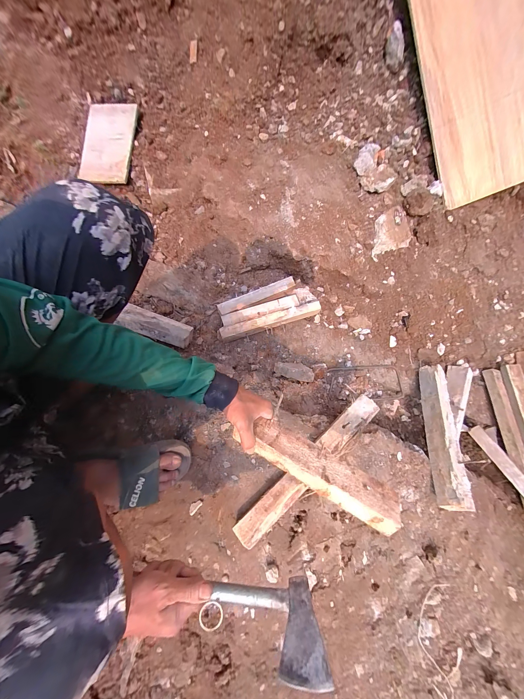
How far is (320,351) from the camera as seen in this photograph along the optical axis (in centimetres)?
78.2

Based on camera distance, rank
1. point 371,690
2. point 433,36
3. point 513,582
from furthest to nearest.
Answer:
point 433,36, point 513,582, point 371,690

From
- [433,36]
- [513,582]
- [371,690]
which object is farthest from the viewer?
[433,36]

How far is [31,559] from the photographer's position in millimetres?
141

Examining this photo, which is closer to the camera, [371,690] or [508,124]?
[371,690]

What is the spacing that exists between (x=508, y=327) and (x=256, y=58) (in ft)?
4.165

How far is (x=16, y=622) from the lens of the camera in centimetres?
12.0

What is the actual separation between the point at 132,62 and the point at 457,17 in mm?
1140

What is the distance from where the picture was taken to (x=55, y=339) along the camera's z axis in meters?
0.263

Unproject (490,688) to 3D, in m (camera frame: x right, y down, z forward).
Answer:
(0.455, 0.675, 0.455)

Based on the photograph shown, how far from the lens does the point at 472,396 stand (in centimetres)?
75.0

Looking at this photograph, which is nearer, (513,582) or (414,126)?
(513,582)

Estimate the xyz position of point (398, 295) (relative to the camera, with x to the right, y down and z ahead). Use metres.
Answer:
(0.456, -0.181, 0.763)

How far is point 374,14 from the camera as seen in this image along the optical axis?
0.729 m

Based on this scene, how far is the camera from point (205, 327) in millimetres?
810

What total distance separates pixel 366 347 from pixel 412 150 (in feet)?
2.312

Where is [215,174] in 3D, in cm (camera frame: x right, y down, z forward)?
(-16.5, -61.6, 80.5)

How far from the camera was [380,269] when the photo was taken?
75.0cm

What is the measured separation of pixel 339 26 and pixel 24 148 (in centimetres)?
118.5

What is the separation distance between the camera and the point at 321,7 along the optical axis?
71.1 centimetres

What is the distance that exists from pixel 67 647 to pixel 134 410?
458mm

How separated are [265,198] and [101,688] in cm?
121.3
